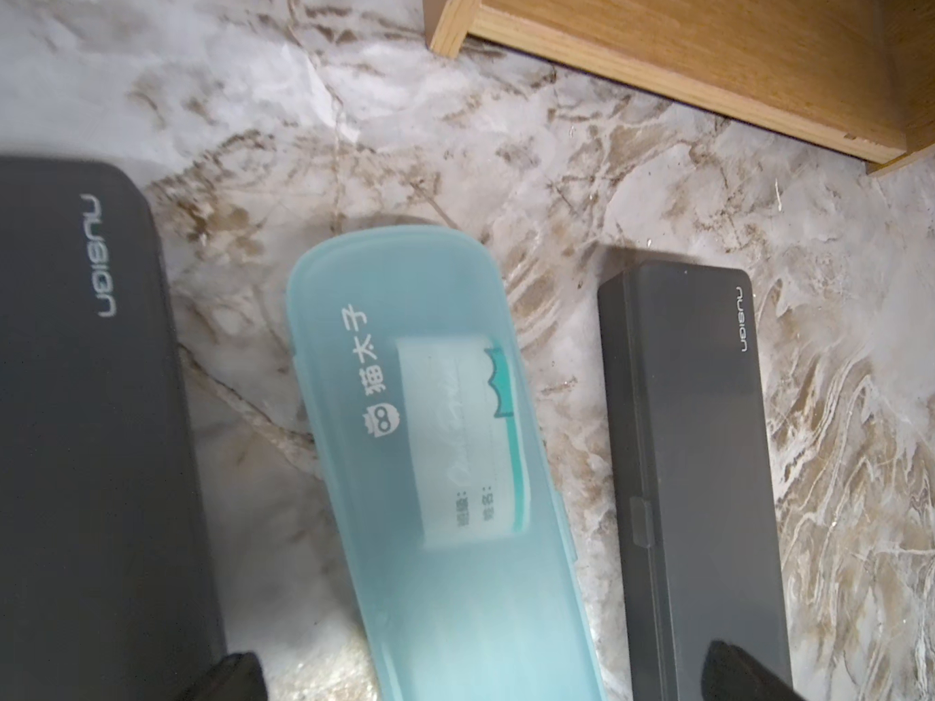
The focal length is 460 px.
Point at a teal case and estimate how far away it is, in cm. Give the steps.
Pixel: (449, 508)
Edge pixels: (346, 555), (560, 498)
Size in pixels = sqrt((560 - 346)**2 + (555 - 498)**2) = 221 px
Real size ~ 7.5 cm
Depth = focal length * real size / size in pixels = 460 * 7.5 / 221 = 15.6 cm
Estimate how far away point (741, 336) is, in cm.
20.1
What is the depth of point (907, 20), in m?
0.275
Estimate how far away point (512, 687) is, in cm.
15.3
